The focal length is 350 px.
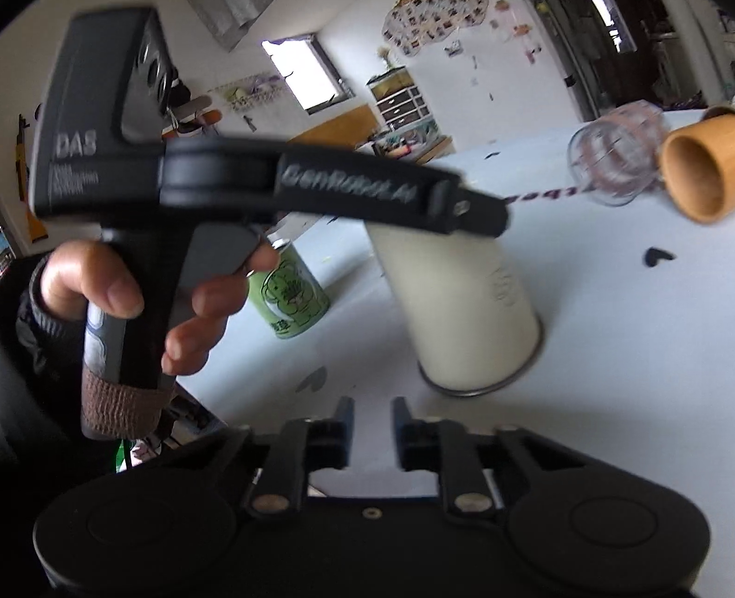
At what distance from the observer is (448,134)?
2550 millimetres

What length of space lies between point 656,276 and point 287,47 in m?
3.143

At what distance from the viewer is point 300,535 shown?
0.047m

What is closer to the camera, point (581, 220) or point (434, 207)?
point (434, 207)

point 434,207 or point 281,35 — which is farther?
point 281,35

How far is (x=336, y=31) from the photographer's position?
2348 millimetres

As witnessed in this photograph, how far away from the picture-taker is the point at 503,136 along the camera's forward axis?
7.534 ft

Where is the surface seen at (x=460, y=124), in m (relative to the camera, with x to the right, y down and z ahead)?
(0.728, -1.392, 2.427)

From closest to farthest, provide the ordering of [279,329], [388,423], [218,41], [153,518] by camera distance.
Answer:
1. [153,518]
2. [388,423]
3. [279,329]
4. [218,41]

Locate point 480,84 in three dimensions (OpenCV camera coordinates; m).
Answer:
(0.823, -1.605, 2.105)

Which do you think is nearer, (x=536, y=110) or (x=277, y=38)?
(x=536, y=110)

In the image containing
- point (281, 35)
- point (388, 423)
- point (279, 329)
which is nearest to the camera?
point (388, 423)

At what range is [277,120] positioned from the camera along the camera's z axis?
2180mm

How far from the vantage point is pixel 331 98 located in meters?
2.621

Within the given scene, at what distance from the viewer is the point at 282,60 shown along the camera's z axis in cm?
226.7

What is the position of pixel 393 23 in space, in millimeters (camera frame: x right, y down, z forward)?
(184, -2181, 2082)

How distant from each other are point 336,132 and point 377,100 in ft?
1.470

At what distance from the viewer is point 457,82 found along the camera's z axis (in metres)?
2.187

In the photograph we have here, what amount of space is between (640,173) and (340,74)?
316.3cm

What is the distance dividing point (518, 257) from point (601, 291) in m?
0.089

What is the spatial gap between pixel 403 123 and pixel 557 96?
1.249 m

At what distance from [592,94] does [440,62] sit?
1.832 m

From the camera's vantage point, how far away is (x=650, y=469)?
0.090 m
